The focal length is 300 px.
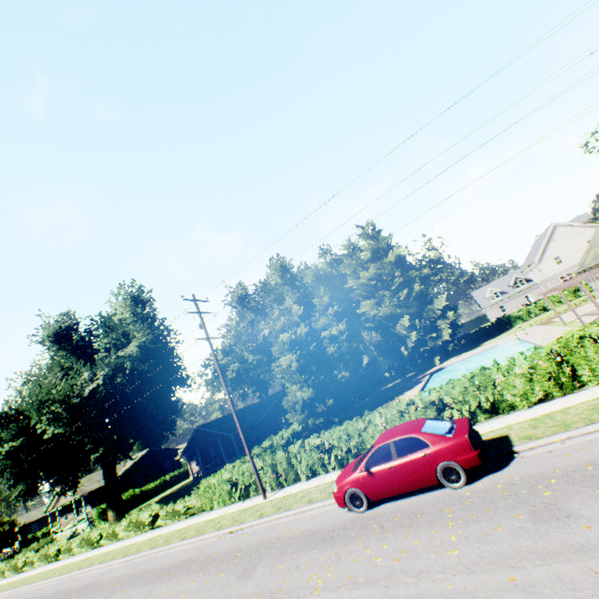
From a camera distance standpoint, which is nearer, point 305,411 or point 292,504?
point 292,504

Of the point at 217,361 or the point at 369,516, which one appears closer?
the point at 369,516

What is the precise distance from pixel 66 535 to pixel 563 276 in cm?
8327

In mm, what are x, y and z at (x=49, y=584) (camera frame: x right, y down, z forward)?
(-16066, 18288, 19219)

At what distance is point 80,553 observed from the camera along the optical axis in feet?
79.7

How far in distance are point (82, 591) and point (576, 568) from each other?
66.7 feet

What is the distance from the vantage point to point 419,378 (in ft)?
117

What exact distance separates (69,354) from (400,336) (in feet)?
133

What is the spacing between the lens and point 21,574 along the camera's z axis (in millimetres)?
28484

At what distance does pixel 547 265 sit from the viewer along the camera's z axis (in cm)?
5131

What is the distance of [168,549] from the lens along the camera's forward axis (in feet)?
48.1

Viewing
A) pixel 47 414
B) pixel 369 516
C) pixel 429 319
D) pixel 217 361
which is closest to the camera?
pixel 369 516

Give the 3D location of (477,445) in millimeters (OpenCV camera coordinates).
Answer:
(4818, 3958, 8094)

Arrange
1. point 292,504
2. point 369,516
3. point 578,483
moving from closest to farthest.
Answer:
1. point 578,483
2. point 369,516
3. point 292,504

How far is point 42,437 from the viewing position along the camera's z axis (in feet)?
95.2

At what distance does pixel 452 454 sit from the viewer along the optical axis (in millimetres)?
8039

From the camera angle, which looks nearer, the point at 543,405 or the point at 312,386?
the point at 543,405

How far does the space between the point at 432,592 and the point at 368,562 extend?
6.40ft

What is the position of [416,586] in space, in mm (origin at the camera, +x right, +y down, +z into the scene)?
(2105, 5141, 5367)

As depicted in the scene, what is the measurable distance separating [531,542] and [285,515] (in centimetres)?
910

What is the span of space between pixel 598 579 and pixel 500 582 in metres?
1.27

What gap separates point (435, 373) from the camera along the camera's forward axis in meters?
36.8

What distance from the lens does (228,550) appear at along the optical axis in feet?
36.0
